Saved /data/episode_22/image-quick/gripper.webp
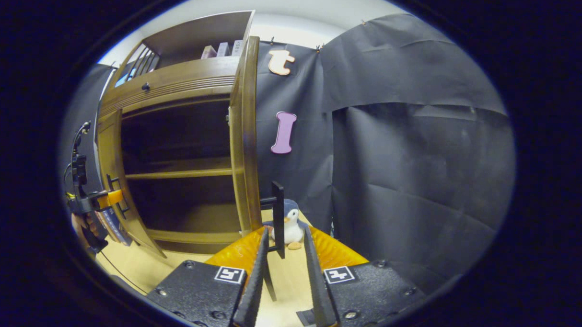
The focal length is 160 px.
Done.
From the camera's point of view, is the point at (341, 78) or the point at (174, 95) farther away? The point at (341, 78) is more distant.
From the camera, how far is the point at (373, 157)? It's about 23.6 inches away.
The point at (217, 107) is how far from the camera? Somewhere near 16.2 inches.
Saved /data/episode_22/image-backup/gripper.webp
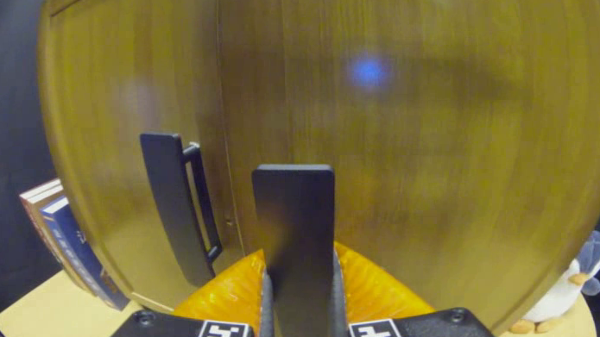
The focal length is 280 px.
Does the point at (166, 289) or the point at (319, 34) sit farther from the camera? The point at (166, 289) lies farther out.
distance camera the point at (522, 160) Roughly 5.2 inches from the viewpoint.
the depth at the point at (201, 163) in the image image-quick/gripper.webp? Maybe 18.3 inches.
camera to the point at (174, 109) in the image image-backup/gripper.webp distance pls About 6.4 inches from the camera.
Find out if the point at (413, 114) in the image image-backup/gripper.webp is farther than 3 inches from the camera yes
